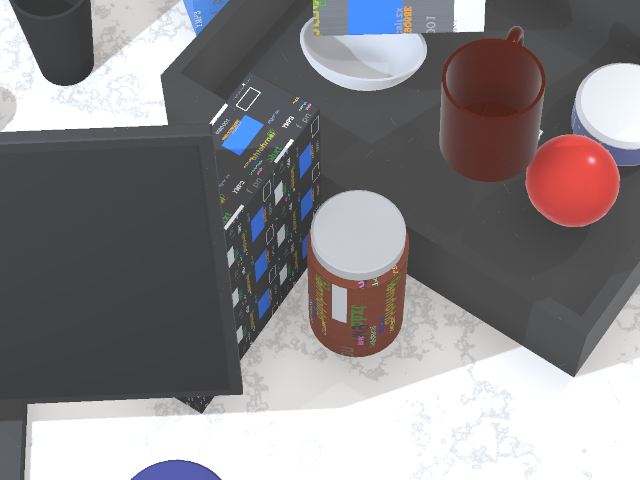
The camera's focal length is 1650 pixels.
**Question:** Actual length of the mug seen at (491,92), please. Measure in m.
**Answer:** 0.11 m

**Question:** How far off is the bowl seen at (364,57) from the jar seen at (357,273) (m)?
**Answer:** 0.27 m

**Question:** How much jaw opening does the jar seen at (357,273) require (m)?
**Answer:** 0.07 m

